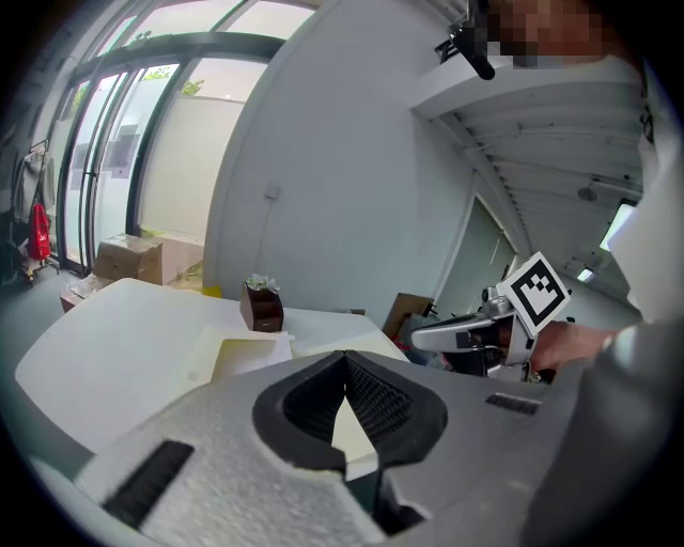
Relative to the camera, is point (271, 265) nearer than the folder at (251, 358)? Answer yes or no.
No.

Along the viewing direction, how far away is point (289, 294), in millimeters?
Maybe 1188 millimeters.

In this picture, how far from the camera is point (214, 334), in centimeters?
It's roughly 31.4 centimeters from the lens.

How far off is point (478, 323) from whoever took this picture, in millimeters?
Approximately 138 millimeters.

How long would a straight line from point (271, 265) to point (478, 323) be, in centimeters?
The distance is about 114.7 centimeters.

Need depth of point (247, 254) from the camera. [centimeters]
Point (247, 254) sits about 100.0 centimeters away.

